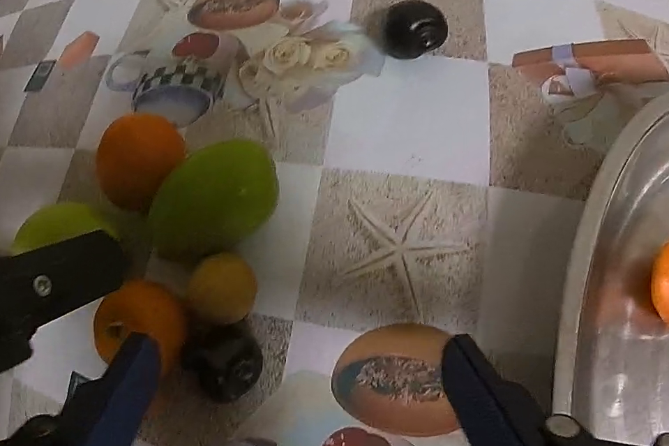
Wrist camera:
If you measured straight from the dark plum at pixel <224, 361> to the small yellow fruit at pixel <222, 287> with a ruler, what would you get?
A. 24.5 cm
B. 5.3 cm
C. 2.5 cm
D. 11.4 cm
C

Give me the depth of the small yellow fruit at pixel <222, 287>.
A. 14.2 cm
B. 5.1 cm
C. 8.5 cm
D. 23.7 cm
A

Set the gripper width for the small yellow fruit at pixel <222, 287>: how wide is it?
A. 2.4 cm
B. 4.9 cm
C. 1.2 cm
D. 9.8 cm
A

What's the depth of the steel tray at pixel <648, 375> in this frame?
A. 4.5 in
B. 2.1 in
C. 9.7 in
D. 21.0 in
A

